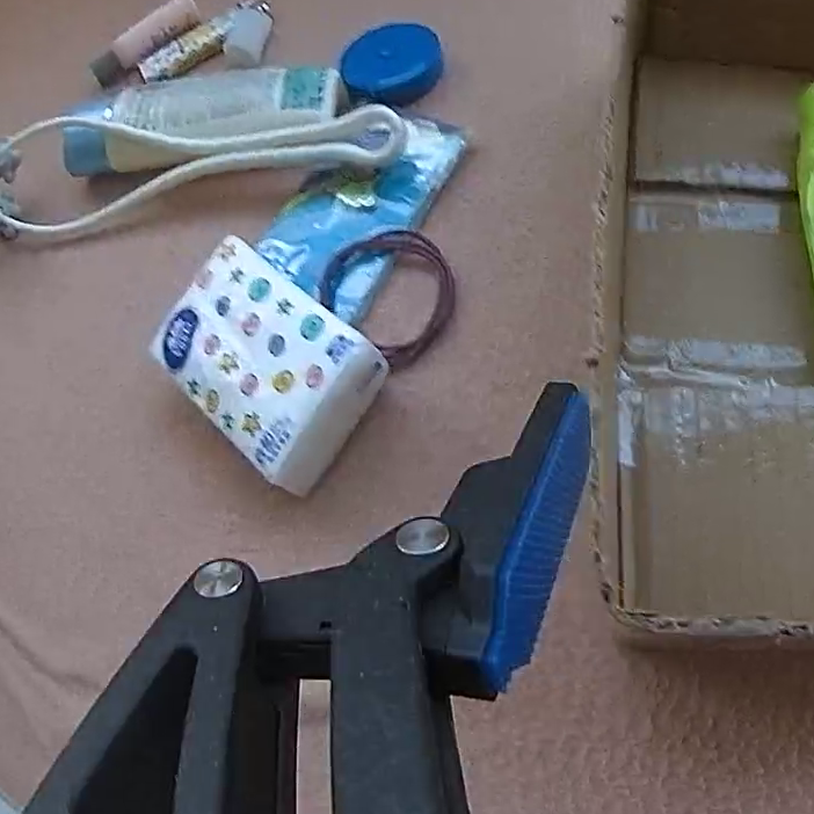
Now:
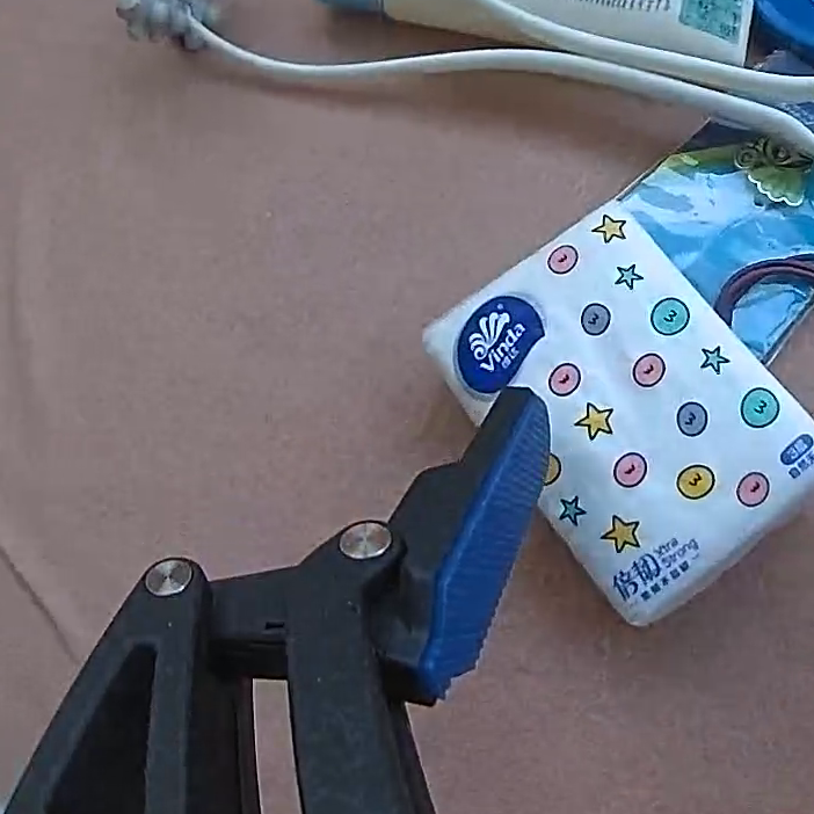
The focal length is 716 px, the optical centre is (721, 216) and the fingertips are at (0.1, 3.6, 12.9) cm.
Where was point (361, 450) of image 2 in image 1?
[149, 441]
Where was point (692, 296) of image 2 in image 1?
[275, 274]
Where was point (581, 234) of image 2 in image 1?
[213, 261]
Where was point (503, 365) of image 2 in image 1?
[184, 350]
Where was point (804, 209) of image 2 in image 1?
[379, 204]
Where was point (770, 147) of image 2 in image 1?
[350, 171]
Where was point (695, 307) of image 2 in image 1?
[274, 280]
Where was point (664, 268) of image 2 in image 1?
[257, 264]
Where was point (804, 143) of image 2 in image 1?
[358, 158]
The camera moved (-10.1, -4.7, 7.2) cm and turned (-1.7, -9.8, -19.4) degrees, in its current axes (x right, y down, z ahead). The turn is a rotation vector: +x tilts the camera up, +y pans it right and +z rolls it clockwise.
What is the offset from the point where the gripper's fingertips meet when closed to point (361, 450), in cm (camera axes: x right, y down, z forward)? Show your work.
Same point in image 1: (149, 441)
Lens distortion: too large to triangulate
Estimated depth ≈ 14.3 cm
Right of the camera ≈ -8.2 cm
Down from the camera ≈ 5.4 cm
Offset = (right, down, depth) − fingertips = (-8.2, 5.4, 14.3) − (0.1, 3.6, 12.9) = (-8.3, 1.8, 1.4) cm
Between the fingers? no
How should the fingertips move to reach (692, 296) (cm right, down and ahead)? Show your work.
Same point in image 1: (275, 274)
Lens distortion: too large to triangulate
Estimated depth ≈ 14.7 cm
Right of the camera = (x − centre x) × depth / focal length = (692 − 721) × 14.7 / 716 = -0.6 cm
Down from the camera = (y − centre y) × depth / focal length = (296 − 216) × 14.7 / 716 = 1.6 cm
Offset = (right, down, depth) − fingertips = (-0.6, 1.6, 14.7) − (0.1, 3.6, 12.9) = (-0.7, -2.0, 1.8) cm
Between the fingers? no
